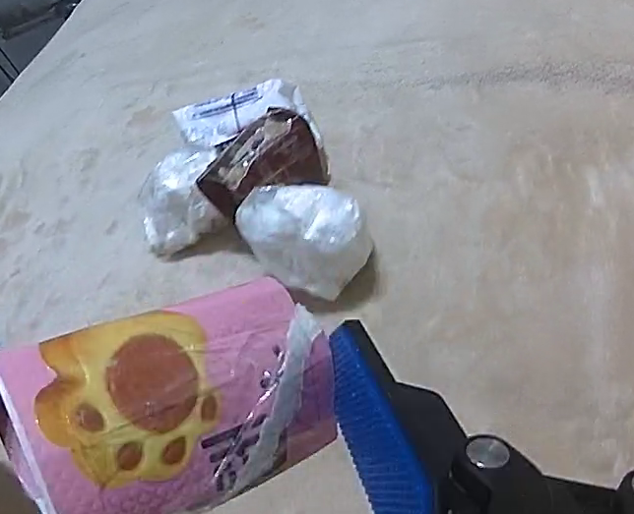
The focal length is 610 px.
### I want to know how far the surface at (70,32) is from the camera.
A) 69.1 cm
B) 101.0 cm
A)

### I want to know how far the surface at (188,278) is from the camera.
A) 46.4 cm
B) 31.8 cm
B)

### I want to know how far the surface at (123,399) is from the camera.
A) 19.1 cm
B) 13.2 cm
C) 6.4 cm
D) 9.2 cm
D)

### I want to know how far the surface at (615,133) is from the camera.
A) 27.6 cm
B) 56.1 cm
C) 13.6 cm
A)

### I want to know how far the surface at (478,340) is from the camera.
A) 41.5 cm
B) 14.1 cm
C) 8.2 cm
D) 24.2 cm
D)

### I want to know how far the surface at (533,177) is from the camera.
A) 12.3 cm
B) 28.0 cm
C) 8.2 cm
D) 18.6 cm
B)

